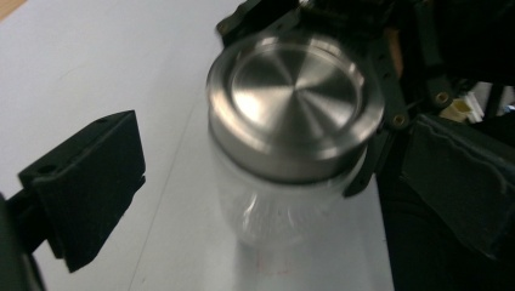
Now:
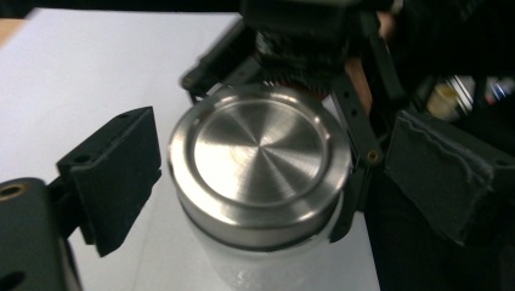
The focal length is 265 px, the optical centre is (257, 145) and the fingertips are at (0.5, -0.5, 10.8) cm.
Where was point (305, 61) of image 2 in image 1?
[346, 18]
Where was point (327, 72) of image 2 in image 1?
[366, 33]
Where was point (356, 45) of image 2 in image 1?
[397, 11]
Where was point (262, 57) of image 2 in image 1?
[302, 10]
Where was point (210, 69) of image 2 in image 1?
[247, 18]
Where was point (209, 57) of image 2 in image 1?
[247, 4]
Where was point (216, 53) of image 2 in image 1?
[255, 1]
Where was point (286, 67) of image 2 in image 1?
[324, 24]
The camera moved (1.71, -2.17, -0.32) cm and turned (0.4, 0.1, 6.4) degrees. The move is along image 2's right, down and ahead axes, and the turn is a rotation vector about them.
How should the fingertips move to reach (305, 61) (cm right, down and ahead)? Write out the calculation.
Match in image 1: (346, 18)
Lens distortion: small
Corrected for the turn = (346, 18) rotated by (-0.4, -0.1, -6.4) degrees = (331, 11)
Parallax in y = 11 − 61 = -50 px
Pixels from centre = 11 − 145 = -134 px
Depth = (focal length × move down − pixels from centre × move ahead) ÷ parallax = (265 × (-2.17) − (-134) × (-0.32)) ÷ (-50) = (-575.05 − 42.88) ÷ (-50) = -617.93 ÷ (-50) = 12.4 cm
Right of the camera = (x − centre x) × depth ÷ focal length = (305 − 257) × 12.4 ÷ 265 = 2.2 cm
Down from the camera = (y − centre y) × depth ÷ focal length = (61 − 145) × 12.4 ÷ 265 = -3.9 cm
Offset = (right, down, depth) − fingertips = (2.2, -3.9, 12.4) − (0.5, -0.5, 10.8) = (1.7, -3.4, 1.6) cm
Would closing now pinch that exact spot? no
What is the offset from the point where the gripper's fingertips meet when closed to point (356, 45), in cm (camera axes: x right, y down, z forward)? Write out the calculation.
Match in image 1: (397, 11)
Lens distortion: small
Corrected for the turn = (397, 11) rotated by (-0.4, -0.1, -6.4) degrees = (380, -1)
Parallax in y = -1 − 45 = -46 px
Pixels from centre = -1 − 145 = -146 px
Depth = (focal length × move down − pixels from centre × move ahead) ÷ parallax = (265 × (-2.17) − (-146) × (-0.32)) ÷ (-46) = (-575.05 − 46.72) ÷ (-46) = -621.77 ÷ (-46) = 13.5 cm
Right of the camera = (x − centre x) × depth ÷ focal length = (356 − 257) × 13.5 ÷ 265 = 5.0 cm
Down from the camera = (y − centre y) × depth ÷ focal length = (45 − 145) × 13.5 ÷ 265 = -5.1 cm
Offset = (right, down, depth) − fingertips = (5.0, -5.1, 13.5) − (0.5, -0.5, 10.8) = (4.5, -4.6, 2.7) cm
Would closing now pinch that exact spot? no
